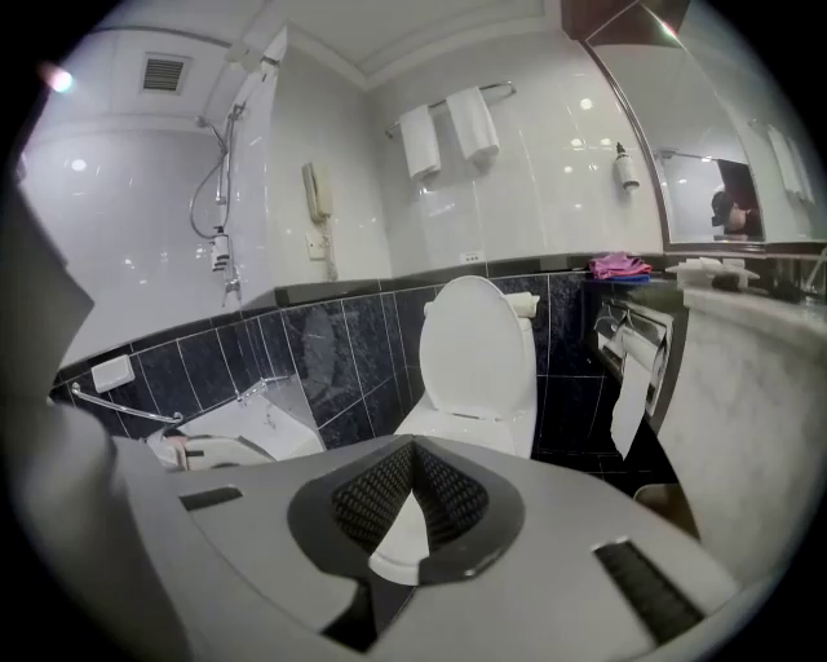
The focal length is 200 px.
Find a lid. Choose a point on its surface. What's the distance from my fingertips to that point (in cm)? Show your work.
Where the fingertips would meet: at (402, 429), depth: about 10.7 cm
Lid: at (472, 351), depth: about 60.3 cm
Forward = object depth - fingertip depth = 60.3 - 10.7 = 49.6 cm
Right of the fingertips: about 18.8 cm
Down from the fingertips: about -1.0 cm
Distance = sqrt(forward^2 + right^2 + down^2) = sqrt(49.6^2 + 18.8^2 + (-1.0)^2) = 53.1 cm
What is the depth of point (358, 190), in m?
0.720
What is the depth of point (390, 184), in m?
0.798
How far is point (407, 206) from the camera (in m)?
0.794
